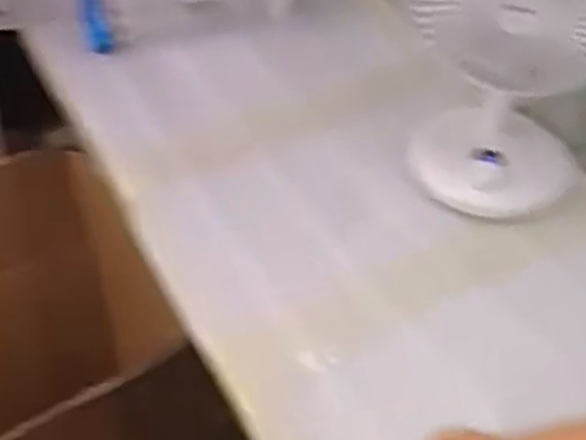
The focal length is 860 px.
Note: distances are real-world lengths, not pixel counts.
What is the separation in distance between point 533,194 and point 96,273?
0.685 m

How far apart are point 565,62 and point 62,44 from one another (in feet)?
1.492

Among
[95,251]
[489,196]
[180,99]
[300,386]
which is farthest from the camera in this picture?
[95,251]

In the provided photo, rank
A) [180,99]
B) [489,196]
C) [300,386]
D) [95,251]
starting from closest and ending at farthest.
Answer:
[300,386] < [489,196] < [180,99] < [95,251]

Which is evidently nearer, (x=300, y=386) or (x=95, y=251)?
(x=300, y=386)

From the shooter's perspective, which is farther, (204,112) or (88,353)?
(88,353)

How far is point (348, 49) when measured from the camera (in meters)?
0.754

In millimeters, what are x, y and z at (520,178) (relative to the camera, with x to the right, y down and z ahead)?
(154, -28, 572)

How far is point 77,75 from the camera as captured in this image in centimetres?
73.3

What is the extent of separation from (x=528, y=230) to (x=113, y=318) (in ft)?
2.305

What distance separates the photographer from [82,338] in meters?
1.157

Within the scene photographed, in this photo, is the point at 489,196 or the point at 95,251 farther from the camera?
the point at 95,251

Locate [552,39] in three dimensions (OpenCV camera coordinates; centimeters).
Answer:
(15.2, -10.5, 48.9)

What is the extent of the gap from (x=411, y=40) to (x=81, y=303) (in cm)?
60.4

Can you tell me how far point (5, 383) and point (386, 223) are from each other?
0.771m

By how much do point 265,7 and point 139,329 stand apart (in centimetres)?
53.4

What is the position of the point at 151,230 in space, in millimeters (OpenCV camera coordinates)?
(-95, 7, 586)

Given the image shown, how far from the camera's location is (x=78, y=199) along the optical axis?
1.050m

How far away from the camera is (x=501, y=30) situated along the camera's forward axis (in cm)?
49.3

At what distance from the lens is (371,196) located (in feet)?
1.877

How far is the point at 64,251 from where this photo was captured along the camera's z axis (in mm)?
1102

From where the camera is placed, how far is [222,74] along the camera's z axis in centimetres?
75.8

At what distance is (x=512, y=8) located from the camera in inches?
18.67
